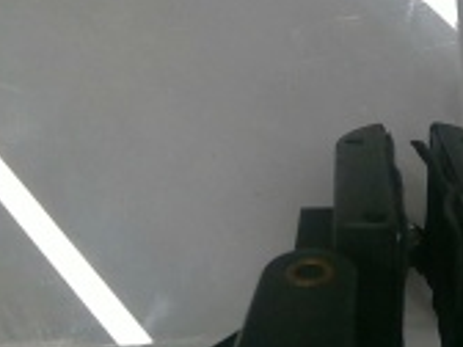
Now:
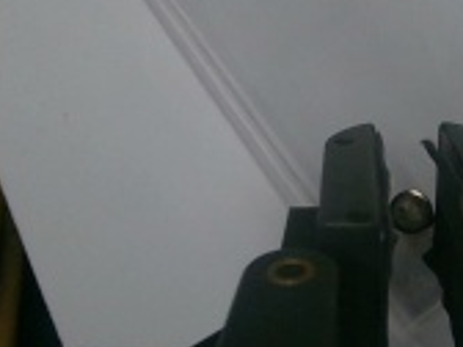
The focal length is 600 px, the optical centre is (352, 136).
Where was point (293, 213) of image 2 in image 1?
on the gripper
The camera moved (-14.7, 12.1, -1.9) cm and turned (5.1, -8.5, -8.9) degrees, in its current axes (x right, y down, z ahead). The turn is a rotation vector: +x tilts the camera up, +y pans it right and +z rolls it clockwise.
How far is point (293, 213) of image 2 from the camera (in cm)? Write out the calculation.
Match in image 1: it moves with the camera, so can't triangulate
Depth ≈ 8.6 cm
